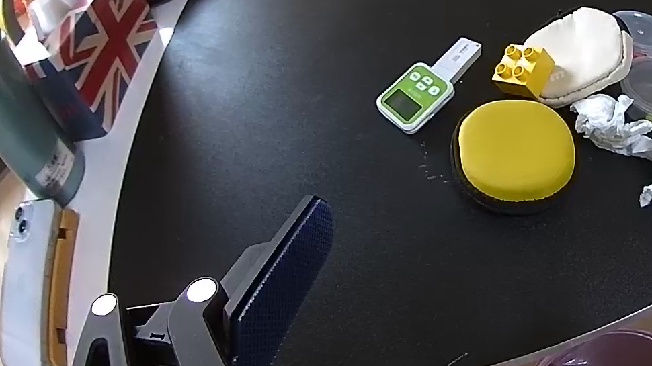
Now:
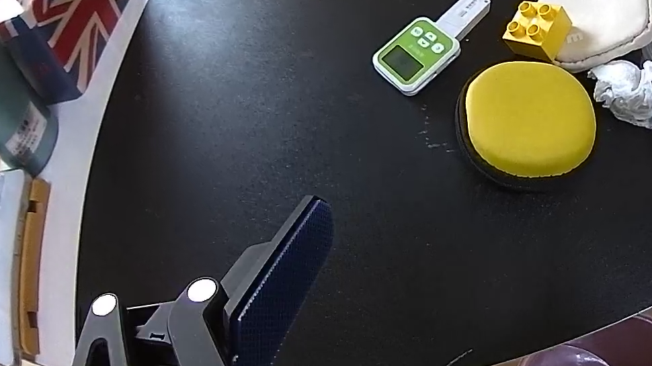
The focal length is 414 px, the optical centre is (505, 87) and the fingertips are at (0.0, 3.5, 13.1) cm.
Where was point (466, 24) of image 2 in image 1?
[459, 68]
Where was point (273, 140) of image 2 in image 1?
[289, 175]
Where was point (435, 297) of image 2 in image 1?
[434, 308]
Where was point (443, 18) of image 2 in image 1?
[439, 63]
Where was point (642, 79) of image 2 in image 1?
[616, 111]
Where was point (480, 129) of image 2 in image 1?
[471, 160]
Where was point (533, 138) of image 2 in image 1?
[519, 167]
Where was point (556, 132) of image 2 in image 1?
[540, 161]
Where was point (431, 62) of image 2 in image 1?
[428, 104]
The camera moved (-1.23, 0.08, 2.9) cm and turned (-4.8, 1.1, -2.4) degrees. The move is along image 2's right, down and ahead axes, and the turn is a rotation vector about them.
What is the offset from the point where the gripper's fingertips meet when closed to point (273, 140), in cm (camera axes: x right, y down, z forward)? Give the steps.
Match in image 1: (289, 175)
Lens distortion: too large to triangulate
Estimated depth ≈ 21.1 cm
Right of the camera ≈ -13.4 cm
Down from the camera ≈ 3.1 cm
From the fingertips = (right, down, depth) - fingertips = (-13.4, 3.1, 21.1) - (0.0, 3.5, 13.1) = (-13.4, -0.4, 8.0) cm
Between the fingers? no
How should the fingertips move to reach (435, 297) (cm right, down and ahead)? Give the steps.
Match in image 1: (434, 308)
Lens distortion: too large to triangulate
Estimated depth ≈ 17.1 cm
Right of the camera ≈ -3.2 cm
Down from the camera ≈ 9.7 cm
From the fingertips = (right, down, depth) - fingertips = (-3.2, 9.7, 17.1) - (0.0, 3.5, 13.1) = (-3.2, 6.2, 4.0) cm
Between the fingers? no
